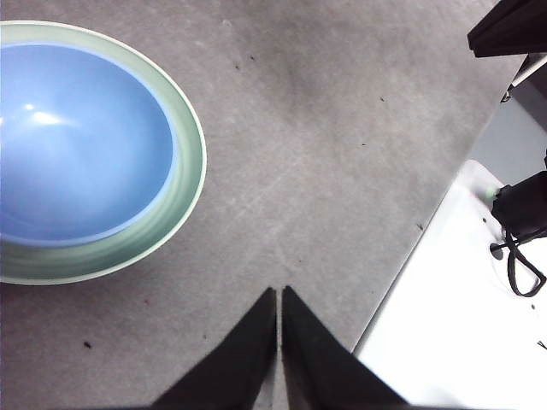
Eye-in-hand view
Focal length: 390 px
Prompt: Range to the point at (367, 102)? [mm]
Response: 456 millimetres

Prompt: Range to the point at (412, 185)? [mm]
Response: 433 millimetres

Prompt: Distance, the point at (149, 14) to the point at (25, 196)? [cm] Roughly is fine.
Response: 21 centimetres

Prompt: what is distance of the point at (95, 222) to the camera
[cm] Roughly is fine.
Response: 26 centimetres

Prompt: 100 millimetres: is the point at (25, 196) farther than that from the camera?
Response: yes

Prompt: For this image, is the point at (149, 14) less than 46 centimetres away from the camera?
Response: yes

